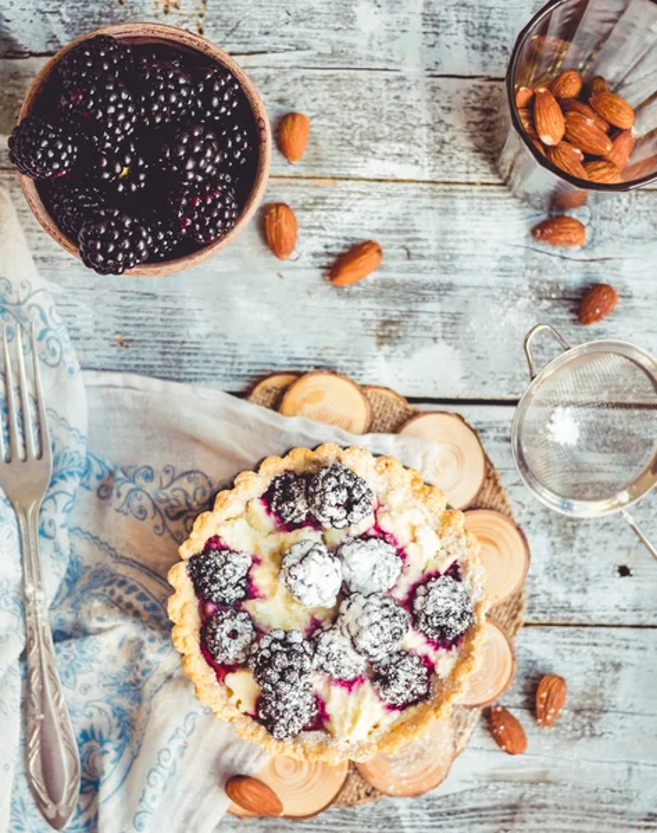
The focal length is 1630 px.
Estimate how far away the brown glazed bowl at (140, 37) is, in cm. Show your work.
Endpoints: (17, 123), (270, 123)
Physical size ~ 9.7 cm
Apparent size = 270 - 17 = 253 px
Distance = focal length * physical size / apparent size = 1630 * 9.7 / 253 = 62.5 cm
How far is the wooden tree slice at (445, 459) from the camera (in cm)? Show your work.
Endpoints: (415, 415), (471, 503)
Physical size ~ 4.3 cm
Apparent size = sqrt((471 - 415)**2 + (503 - 415)**2) = 104 px
Distance = focal length * physical size / apparent size = 1630 * 4.3 / 104 = 67.4 cm
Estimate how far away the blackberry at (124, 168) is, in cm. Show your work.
Endpoints: (96, 176), (147, 156)
Physical size ~ 2.0 cm
Apparent size = sqrt((147 - 96)**2 + (176 - 156)**2) = 55 px
Distance = focal length * physical size / apparent size = 1630 * 2.0 / 55 = 59.3 cm
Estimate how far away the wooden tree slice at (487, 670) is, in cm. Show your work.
Endpoints: (496, 622), (468, 707)
Physical size ~ 3.7 cm
Apparent size = sqrt((496 - 468)**2 + (707 - 622)**2) = 89 px
Distance = focal length * physical size / apparent size = 1630 * 3.7 / 89 = 67.8 cm
